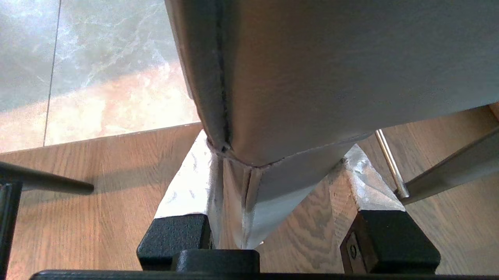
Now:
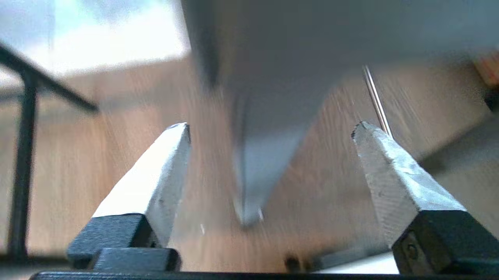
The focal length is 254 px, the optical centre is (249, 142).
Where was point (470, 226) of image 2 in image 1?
on the gripper
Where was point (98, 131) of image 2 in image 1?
[93, 212]
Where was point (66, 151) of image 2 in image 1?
[54, 237]
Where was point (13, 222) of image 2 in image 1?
out of view
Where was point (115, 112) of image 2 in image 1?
[113, 187]
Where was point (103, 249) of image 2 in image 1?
on the gripper
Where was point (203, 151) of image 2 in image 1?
hidden
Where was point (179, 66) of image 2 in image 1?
[189, 131]
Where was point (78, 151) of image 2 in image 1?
[68, 237]
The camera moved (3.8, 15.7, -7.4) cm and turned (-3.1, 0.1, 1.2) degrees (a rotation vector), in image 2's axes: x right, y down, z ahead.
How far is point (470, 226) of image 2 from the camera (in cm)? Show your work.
Same point in image 1: it moves with the camera, so can't triangulate
Estimated depth ≈ 6.9 cm
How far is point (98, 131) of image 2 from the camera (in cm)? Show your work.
Same point in image 1: (93, 212)
Lens distortion: small
Without the rotation = (93, 212) rotated by (3.1, -0.1, -1.2) degrees = (96, 201)
Parallax in y = 201 - 131 = 70 px
Pixels from centre = 201 - 142 = 59 px
Depth = (focal length · move down - pixels from centre · move ahead) / parallax = (254 · 15.7 - 59 · (-7.4)) / 70 = (3987.8 - (-436.6)) / 70 = 4424.4 / 70 = 63.2 cm
